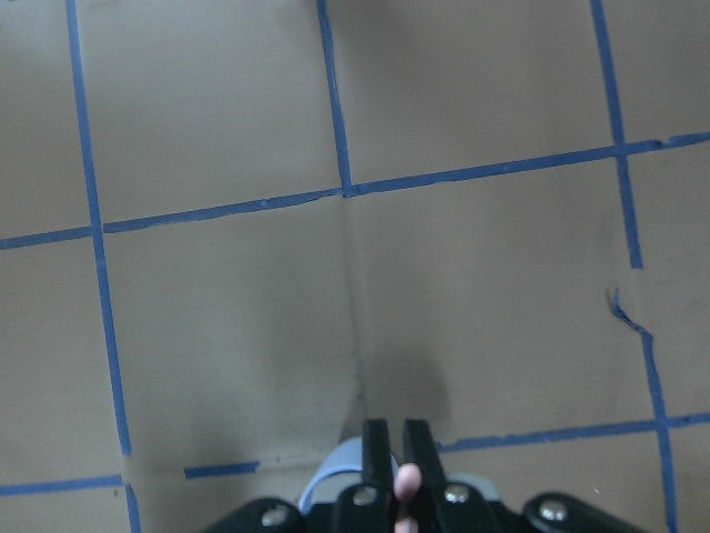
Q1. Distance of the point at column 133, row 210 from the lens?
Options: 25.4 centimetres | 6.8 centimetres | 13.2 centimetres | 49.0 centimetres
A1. 49.0 centimetres

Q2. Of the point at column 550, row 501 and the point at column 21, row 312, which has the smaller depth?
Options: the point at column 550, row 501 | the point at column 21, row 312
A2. the point at column 550, row 501

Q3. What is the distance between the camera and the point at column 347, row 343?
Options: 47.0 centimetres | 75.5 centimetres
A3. 47.0 centimetres

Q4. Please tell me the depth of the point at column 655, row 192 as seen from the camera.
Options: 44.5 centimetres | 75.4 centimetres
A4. 44.5 centimetres

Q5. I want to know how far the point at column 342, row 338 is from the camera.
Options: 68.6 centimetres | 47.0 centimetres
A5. 47.0 centimetres

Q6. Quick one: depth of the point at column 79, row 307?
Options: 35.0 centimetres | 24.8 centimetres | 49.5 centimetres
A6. 49.5 centimetres

